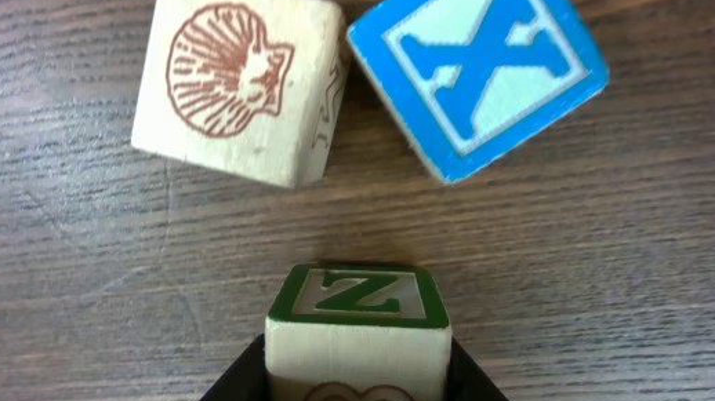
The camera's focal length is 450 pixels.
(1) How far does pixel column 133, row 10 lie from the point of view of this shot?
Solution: 4.0 in.
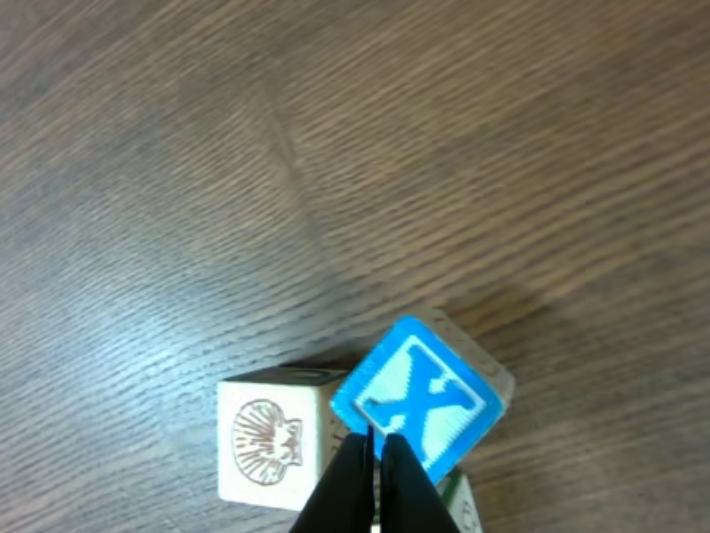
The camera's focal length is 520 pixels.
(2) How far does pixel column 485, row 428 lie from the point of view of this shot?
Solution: 4.3 in.
